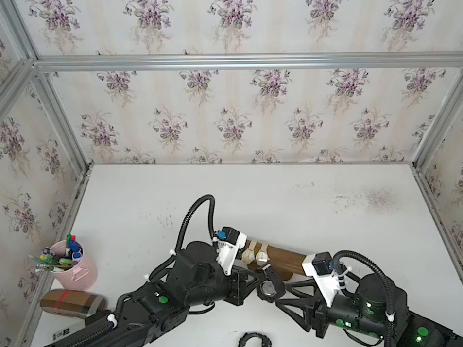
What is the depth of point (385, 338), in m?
0.59
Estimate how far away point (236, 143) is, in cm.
120.1
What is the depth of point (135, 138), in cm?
116.5
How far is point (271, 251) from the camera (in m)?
0.91
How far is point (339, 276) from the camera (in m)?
0.61
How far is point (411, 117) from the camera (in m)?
1.13
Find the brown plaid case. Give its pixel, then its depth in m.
(70, 303), 0.866 m
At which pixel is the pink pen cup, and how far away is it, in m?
(66, 259), 0.842 m
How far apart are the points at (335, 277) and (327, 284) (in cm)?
1.8
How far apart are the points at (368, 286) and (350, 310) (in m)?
0.08
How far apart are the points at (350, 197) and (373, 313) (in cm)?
62.0
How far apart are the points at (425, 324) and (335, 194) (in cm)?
61.3
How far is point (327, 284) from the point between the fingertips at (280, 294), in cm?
11.6
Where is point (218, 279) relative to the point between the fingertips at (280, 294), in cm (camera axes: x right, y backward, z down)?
-12.0, 2.6, -3.6
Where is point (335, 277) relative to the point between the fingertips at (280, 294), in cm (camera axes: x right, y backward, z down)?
8.8, 8.4, -5.2
